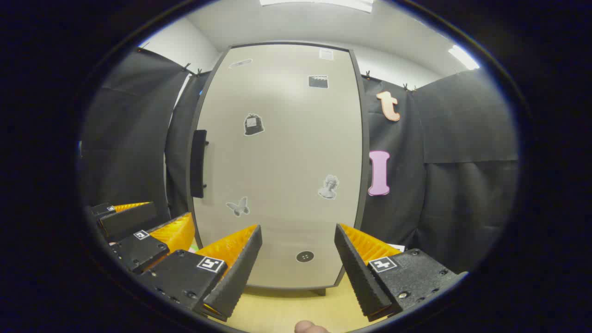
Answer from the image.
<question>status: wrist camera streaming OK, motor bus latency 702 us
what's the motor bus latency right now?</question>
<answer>The motor bus latency is 702 us.</answer>
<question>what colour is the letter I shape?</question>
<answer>light purple</answer>
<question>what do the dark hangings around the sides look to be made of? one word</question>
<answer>Fabric</answer>
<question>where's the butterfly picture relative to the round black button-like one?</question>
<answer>The butterfly picture is above and to the left of the round black one.</answer>
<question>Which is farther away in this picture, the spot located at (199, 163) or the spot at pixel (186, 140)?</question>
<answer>The spot at pixel (186, 140).</answer>
